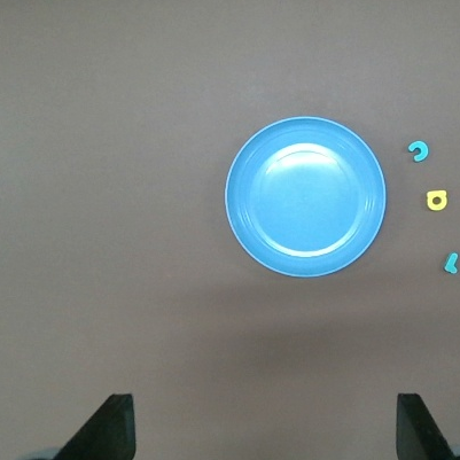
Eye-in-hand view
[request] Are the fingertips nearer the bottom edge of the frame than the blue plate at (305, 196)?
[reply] Yes.
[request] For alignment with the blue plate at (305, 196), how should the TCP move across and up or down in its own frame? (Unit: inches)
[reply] Right 0.9 in, up 3.0 in.
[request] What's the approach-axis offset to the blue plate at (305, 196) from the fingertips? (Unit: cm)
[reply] 40.7 cm.
